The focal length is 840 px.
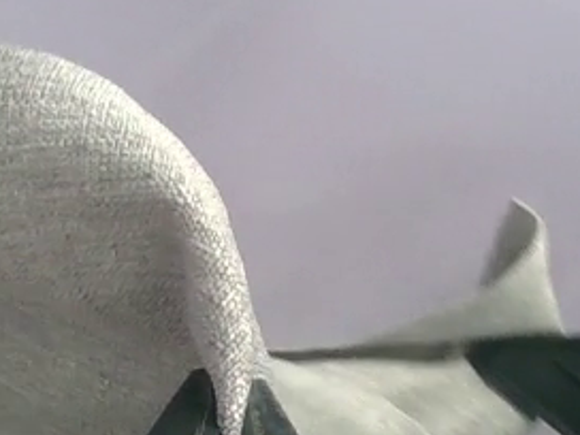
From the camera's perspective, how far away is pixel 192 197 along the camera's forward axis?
0.436 ft

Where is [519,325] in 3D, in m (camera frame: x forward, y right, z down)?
(0.365, 0.099, 0.047)

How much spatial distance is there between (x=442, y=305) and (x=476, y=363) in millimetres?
282

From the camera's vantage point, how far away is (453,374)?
1.199ft

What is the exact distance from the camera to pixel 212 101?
0.626 metres

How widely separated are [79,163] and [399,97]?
491 mm

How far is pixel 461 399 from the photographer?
36.0 centimetres

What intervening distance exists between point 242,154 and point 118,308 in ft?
1.614

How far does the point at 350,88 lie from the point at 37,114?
0.490 m

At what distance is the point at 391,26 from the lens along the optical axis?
59.3 cm

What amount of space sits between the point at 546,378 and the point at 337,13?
1.062ft

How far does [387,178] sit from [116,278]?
49.3 cm

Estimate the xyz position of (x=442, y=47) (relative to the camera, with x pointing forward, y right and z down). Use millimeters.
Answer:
(591, 104, -115)

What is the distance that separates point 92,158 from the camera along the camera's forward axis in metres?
0.133

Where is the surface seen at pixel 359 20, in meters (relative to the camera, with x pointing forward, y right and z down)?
(0.594, 0.047, -0.135)

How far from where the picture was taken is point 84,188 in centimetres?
13.4

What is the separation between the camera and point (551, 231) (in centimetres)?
61.5

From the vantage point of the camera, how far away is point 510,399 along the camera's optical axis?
1.202ft
